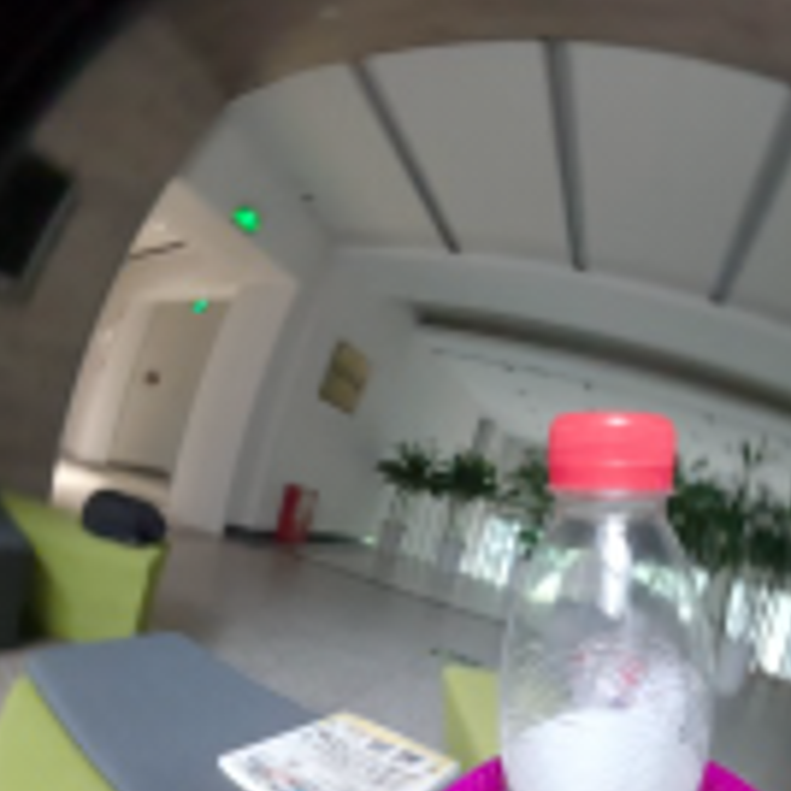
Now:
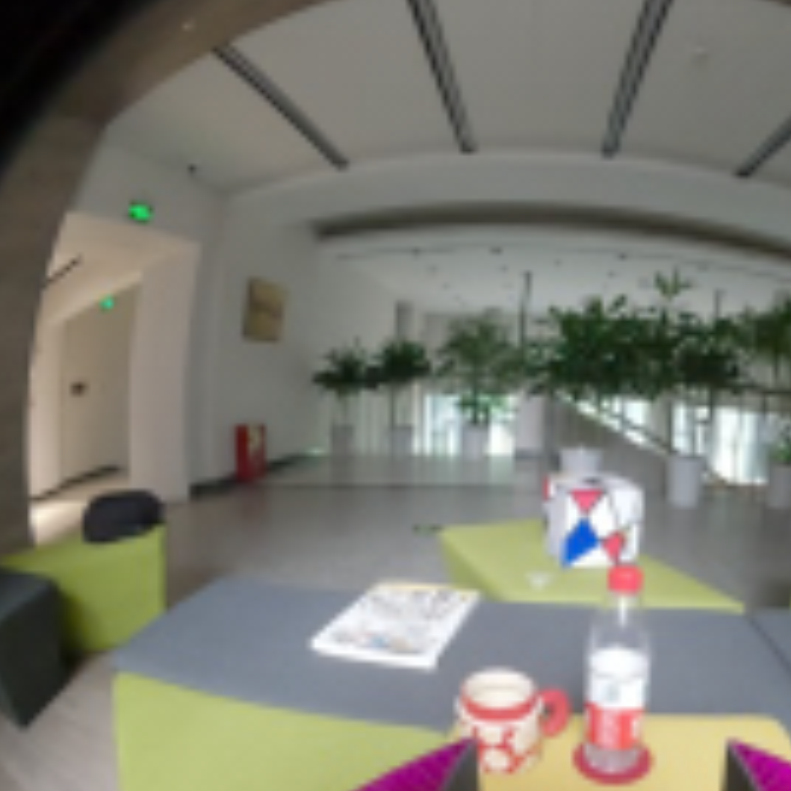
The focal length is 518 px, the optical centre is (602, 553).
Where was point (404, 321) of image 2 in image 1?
[483, 438]
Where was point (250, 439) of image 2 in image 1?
[299, 502]
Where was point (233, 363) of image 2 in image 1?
[302, 419]
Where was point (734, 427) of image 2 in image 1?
out of view
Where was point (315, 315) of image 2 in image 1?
[397, 402]
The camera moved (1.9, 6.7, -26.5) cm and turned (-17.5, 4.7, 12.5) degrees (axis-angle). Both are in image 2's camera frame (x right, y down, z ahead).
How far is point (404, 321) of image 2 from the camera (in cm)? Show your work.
Match in image 1: (483, 438)
Lens distortion: too large to triangulate
Estimated depth ~ 770.6 cm
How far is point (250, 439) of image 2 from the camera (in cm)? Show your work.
Match in image 1: (299, 502)
Lens distortion: too large to triangulate
Estimated depth ~ 433.4 cm
